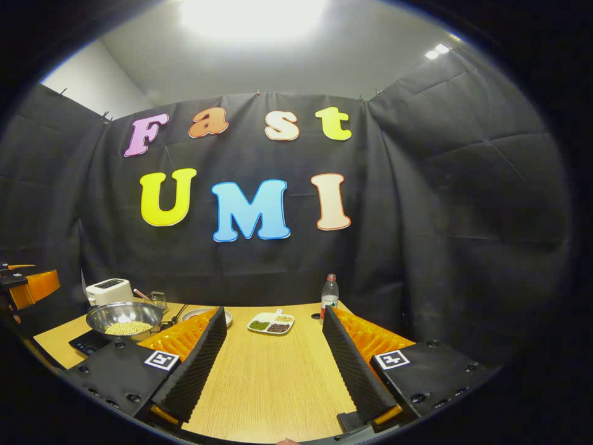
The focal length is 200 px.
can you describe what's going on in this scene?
a wide fisheye view looks over a light wooden table, with black and orange gripper fingers reaching in from the bottom. on the table there's a metal bowl, a white toaster-like appliance, a divided dish of small food bits and a bottle with a red cap. behind it all hangs a black curtain with big colorful letters on it.

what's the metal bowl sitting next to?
it's next to a white appliance that looks like a toaster.

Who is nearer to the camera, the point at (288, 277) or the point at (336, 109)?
The point at (288, 277).

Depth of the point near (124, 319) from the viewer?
38.6 cm.

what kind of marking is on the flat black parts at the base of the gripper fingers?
each one has a square black and white marker, like a fiducial tag.

